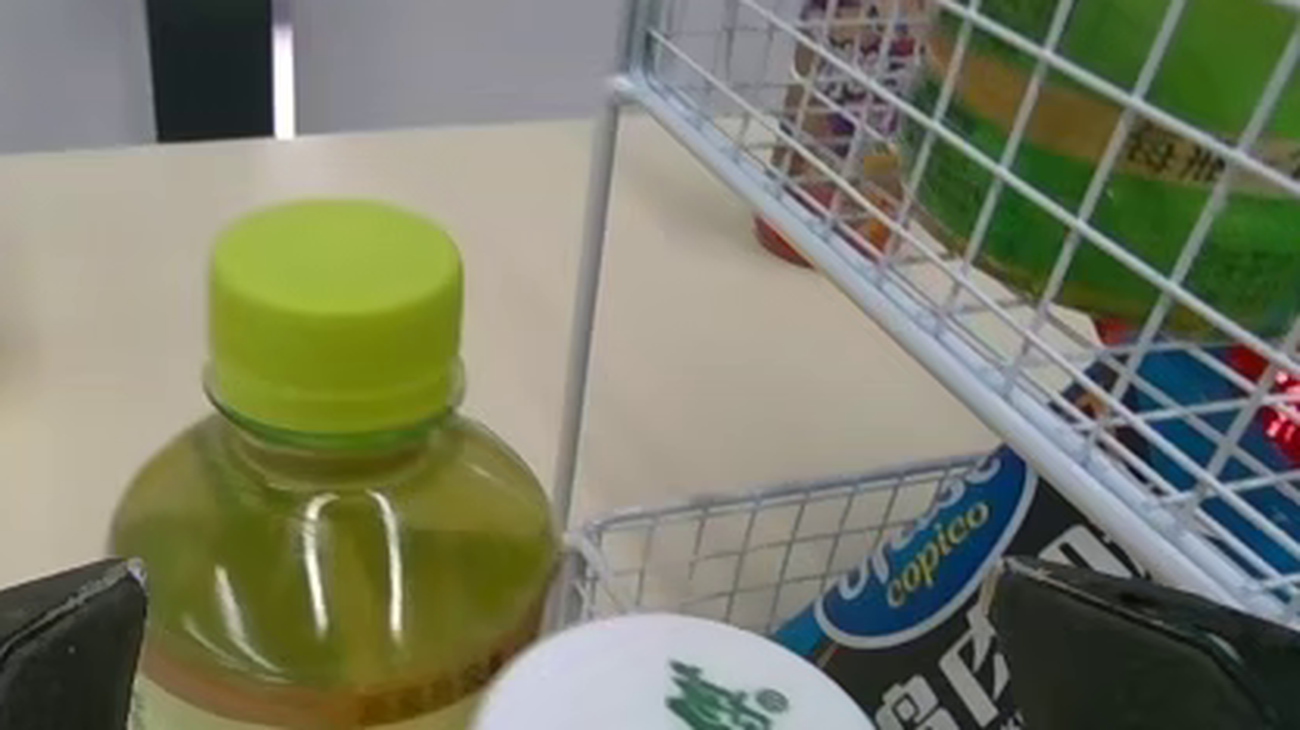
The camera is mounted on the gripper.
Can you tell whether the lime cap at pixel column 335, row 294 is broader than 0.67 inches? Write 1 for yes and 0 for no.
1
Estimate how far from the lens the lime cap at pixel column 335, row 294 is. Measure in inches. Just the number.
5.2
